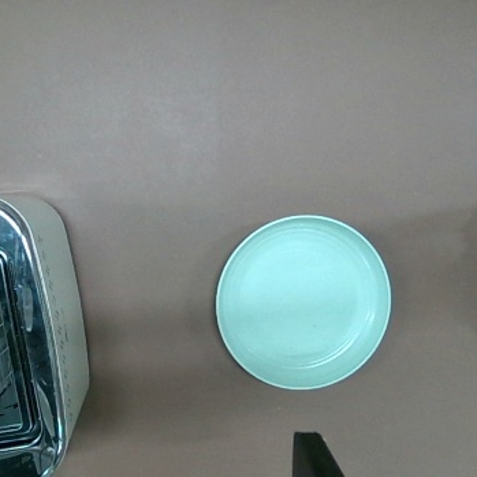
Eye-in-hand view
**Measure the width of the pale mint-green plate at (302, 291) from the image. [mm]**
roughly 198 millimetres

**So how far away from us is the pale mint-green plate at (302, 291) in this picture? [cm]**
roughly 60.8 centimetres

